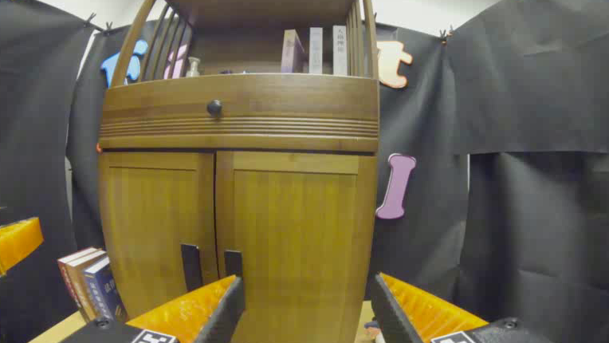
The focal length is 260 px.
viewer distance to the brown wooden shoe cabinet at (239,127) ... 16.7 in
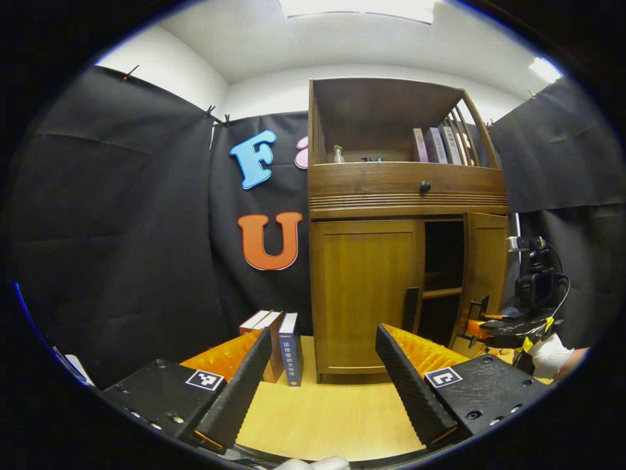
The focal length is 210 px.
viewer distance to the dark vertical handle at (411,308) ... 17.8 in
